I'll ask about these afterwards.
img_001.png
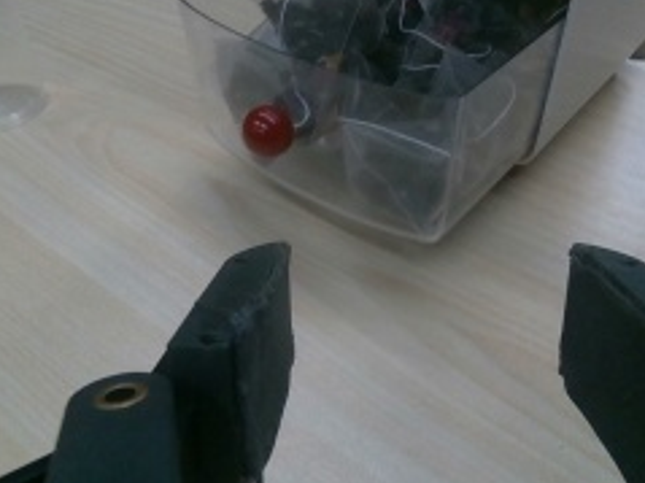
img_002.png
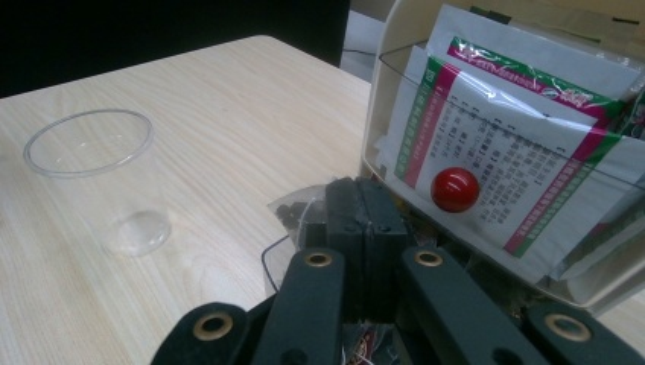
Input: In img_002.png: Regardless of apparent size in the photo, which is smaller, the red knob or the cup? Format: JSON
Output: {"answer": "red knob"}
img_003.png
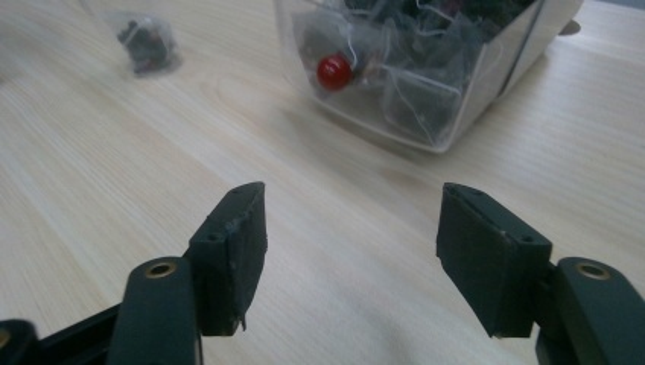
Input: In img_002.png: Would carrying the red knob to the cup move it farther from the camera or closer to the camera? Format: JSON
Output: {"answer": "farther"}
